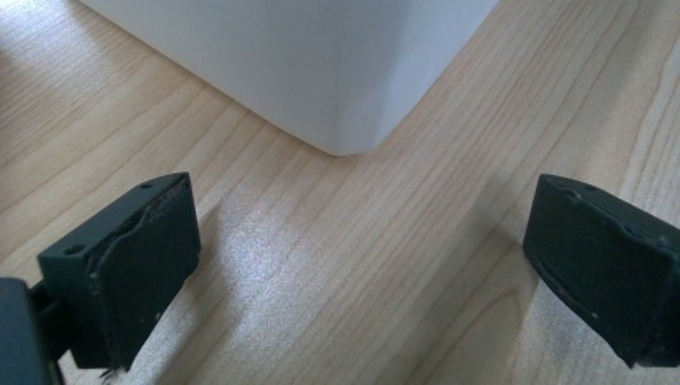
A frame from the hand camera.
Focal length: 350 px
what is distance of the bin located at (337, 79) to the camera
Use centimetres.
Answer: 7.4 centimetres
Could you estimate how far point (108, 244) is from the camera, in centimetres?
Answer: 6.0 centimetres
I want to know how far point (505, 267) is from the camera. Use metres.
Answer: 0.098 metres
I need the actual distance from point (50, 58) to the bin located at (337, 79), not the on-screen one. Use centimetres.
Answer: 11.7 centimetres
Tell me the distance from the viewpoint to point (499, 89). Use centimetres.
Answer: 12.3 centimetres
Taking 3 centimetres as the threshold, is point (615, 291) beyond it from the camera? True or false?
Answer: True
